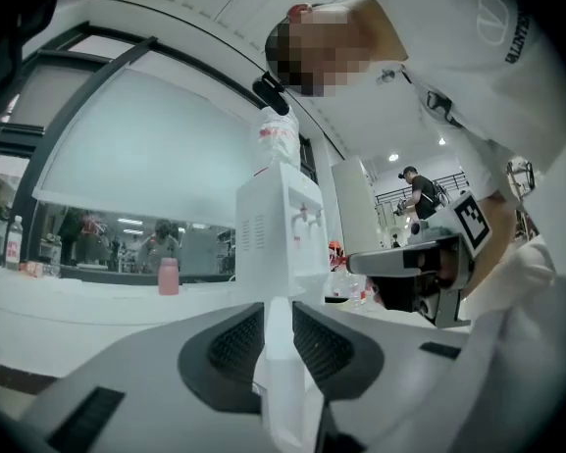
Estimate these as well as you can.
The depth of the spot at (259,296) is 18.0 in.
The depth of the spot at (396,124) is 86.3 in.
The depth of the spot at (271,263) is 17.6 in.
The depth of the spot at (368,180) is 73.1 in.
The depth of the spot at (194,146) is 37.5 in.
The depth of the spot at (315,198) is 24.5 in.
